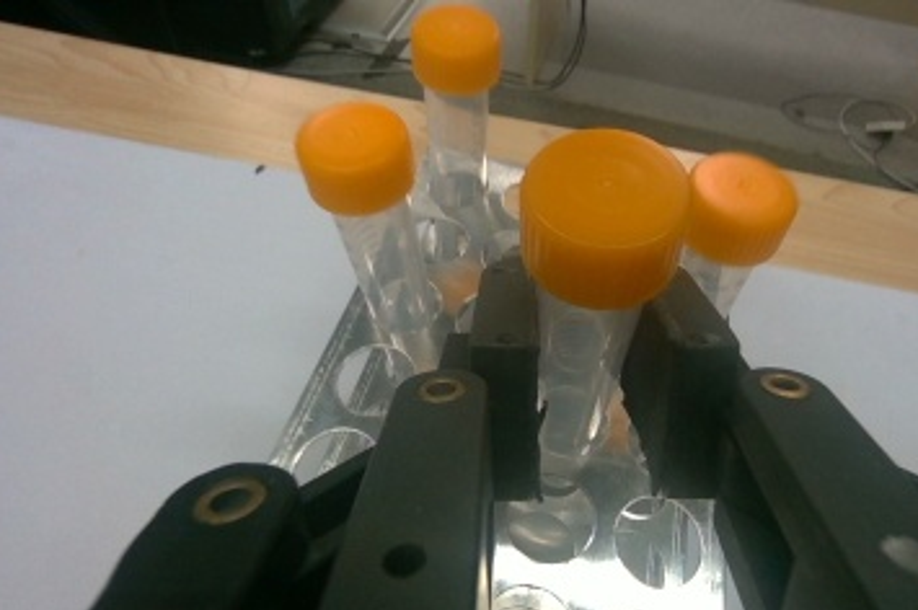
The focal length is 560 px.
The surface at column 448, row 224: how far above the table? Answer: 7.4 centimeters.
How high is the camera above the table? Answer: 19.5 centimeters.
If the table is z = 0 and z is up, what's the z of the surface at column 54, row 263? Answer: 0.0 centimeters.
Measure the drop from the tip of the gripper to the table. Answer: 10.1 centimeters.
